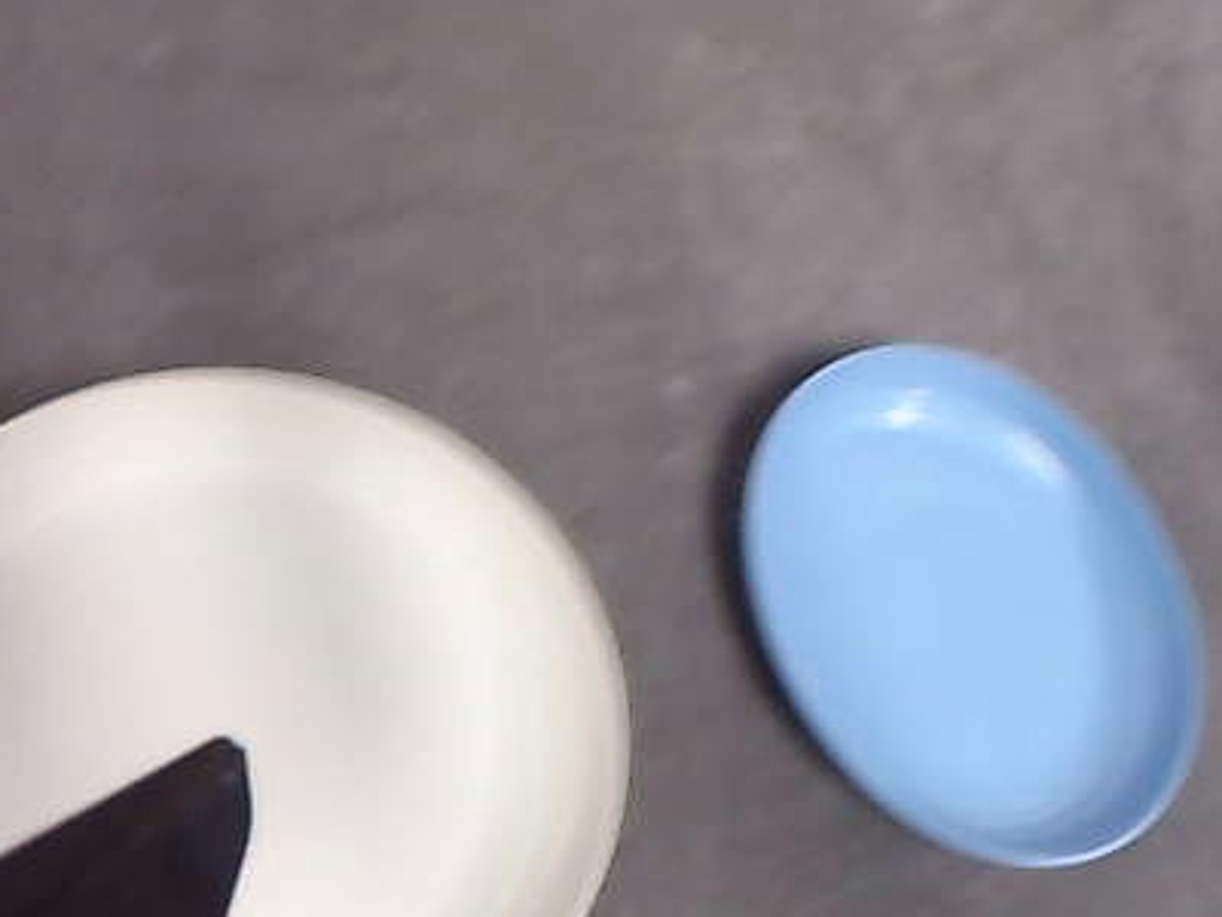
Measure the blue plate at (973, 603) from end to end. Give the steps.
Real size ~ 19.8 cm
Edges: (849, 358), (1097, 853)
Apparent size = sqrt((1097 - 849)**2 + (853 - 358)**2) = 554 px
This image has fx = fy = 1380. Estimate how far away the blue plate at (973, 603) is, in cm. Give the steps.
Depth = focal length * real size / apparent size = 1380 * 19.8 / 554 = 49.3 cm
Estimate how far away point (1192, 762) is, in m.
0.56
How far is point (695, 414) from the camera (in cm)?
51.0
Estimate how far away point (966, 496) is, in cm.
54.8
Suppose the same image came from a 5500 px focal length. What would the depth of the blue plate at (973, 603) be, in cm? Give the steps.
Depth = focal length * real size / apparent size = 5500 * 19.8 / 554 = 196.6 cm
